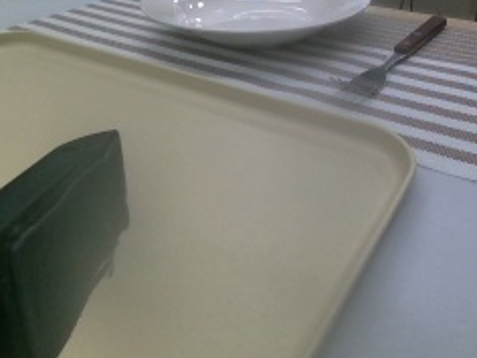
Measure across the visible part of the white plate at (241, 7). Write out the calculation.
Actual span ≈ 19.5 cm
Edge pixels: (142, 7), (366, 7)
Apparent span = 366 - 142 = 224 px
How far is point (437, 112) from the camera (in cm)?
28.7
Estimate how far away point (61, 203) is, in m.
0.061
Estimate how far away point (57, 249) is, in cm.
6.1
